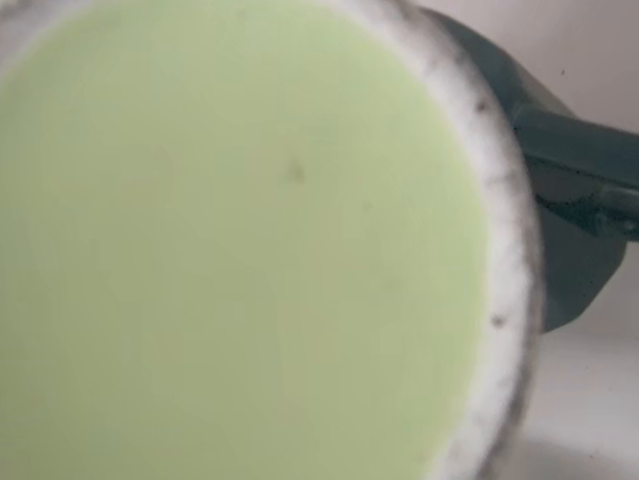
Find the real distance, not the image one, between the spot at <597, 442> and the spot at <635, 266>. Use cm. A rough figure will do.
about 6 cm
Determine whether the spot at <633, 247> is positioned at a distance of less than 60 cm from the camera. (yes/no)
yes
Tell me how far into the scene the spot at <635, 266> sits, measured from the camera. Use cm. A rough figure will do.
about 24 cm
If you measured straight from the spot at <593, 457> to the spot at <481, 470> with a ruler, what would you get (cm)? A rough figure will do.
about 18 cm
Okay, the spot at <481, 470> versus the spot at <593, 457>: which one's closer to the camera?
the spot at <481, 470>
